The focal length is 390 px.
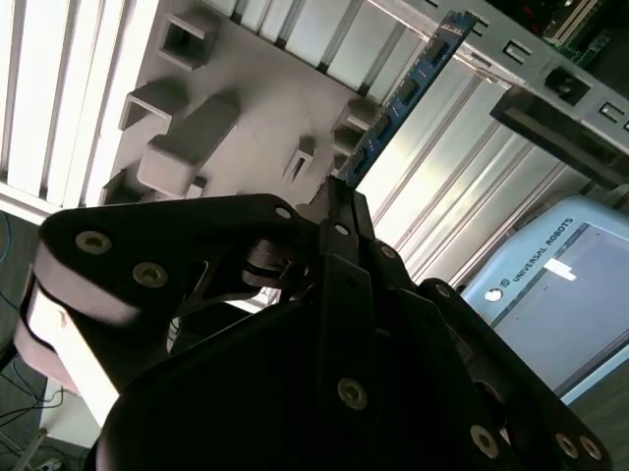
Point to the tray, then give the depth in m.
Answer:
(257, 109), 0.340 m

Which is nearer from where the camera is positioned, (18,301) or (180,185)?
(180,185)

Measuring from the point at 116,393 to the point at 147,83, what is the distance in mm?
321

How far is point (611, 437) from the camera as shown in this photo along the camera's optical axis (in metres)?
2.036

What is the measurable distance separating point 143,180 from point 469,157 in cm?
28.1

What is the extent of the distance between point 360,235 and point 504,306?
0.338 m

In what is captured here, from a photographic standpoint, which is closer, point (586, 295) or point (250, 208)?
point (250, 208)

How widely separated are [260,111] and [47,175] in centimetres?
23.6

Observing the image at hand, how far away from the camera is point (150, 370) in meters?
0.063

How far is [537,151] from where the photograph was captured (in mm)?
355

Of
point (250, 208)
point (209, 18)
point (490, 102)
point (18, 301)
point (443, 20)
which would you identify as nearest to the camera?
point (250, 208)

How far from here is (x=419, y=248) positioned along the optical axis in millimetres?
417

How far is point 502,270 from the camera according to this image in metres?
0.382

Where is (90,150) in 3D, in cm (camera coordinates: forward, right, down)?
(37.5, -21.6, -7.9)

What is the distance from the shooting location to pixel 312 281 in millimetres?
105

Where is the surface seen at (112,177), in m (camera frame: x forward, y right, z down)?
(0.382, -0.198, -0.055)

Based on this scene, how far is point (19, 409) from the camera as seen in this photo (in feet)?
6.633

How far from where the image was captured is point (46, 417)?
1890 mm
